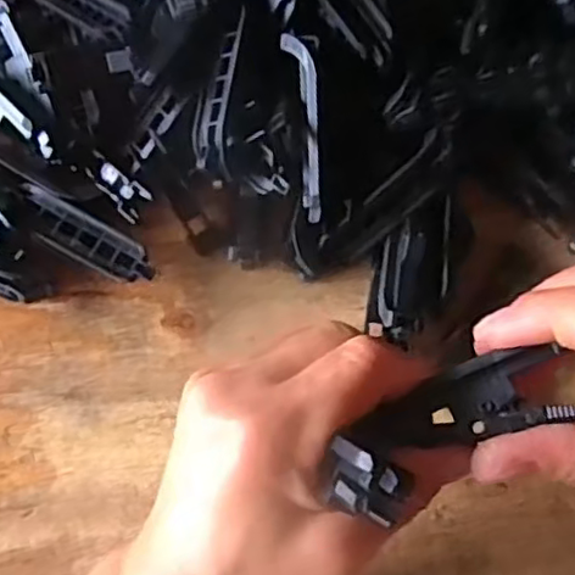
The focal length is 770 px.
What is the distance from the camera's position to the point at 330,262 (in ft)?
1.070

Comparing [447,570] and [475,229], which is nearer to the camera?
[447,570]

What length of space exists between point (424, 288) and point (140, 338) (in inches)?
4.73

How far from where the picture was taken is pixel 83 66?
1.105 feet

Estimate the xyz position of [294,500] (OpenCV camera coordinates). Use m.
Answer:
(0.002, 0.057, 0.203)

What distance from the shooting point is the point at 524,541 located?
0.302 meters

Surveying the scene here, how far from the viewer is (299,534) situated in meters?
0.205

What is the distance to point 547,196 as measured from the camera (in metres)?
0.340

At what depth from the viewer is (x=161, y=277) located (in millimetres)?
332

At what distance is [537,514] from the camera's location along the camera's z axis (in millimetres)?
305

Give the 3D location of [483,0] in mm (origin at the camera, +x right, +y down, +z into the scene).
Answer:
(78, -114, 316)

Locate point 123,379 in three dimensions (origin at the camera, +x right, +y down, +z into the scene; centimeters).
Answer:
(-6.8, 3.8, 31.7)

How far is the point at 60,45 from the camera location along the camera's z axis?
348 mm

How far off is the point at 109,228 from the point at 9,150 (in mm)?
56

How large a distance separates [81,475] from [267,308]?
10.3 cm

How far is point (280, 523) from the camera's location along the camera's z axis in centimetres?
20.4

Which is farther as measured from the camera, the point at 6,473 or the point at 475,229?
the point at 475,229

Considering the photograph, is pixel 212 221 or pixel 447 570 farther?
pixel 212 221

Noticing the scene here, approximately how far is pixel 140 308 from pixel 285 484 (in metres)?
0.147

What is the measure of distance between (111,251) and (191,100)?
0.235ft

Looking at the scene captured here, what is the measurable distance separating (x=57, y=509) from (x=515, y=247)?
8.73 inches
